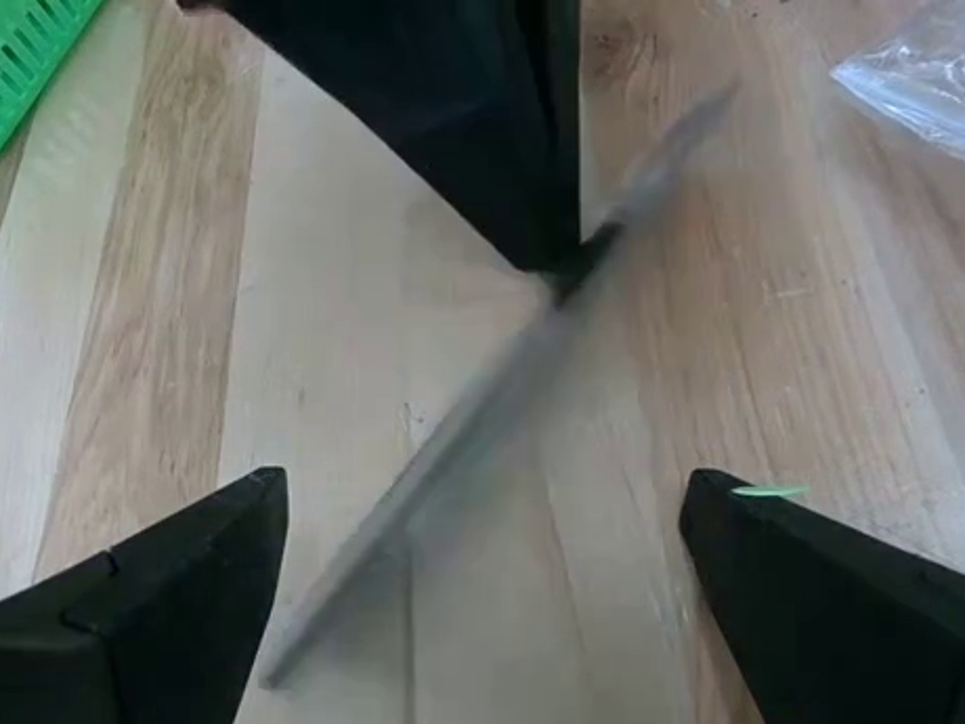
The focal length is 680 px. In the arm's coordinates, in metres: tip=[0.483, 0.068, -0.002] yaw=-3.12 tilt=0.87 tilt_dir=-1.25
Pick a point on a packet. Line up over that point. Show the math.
Packet: at (424, 473)
Going straight down, the gripper lands at: (512, 518)
Offset right in the picture ≈ -0.016 m
Offset up in the picture ≈ 0.009 m
Picture right, in the arm's axes = (cos(yaw), sin(yaw)) = (cos(-3.12), sin(-3.12)) = (-1.000, -0.022)
Picture up, in the arm's axes = (-sin(yaw), cos(yaw)) = (0.022, -1.000)
Move = offset right × picture right + offset up × picture up = -0.016 × (-1.000, -0.022) + 0.009 × (0.022, -1.000) = (0.016, -0.009) m
Target = tip + move = (0.483, 0.068) + (0.016, -0.009) = (0.499, 0.059) m
Distance to move = √(0.016² + (-0.009)²) = 0.018 m
Lined up to begin with (within 0.02 m)? 0.018 < 0.02, so yes
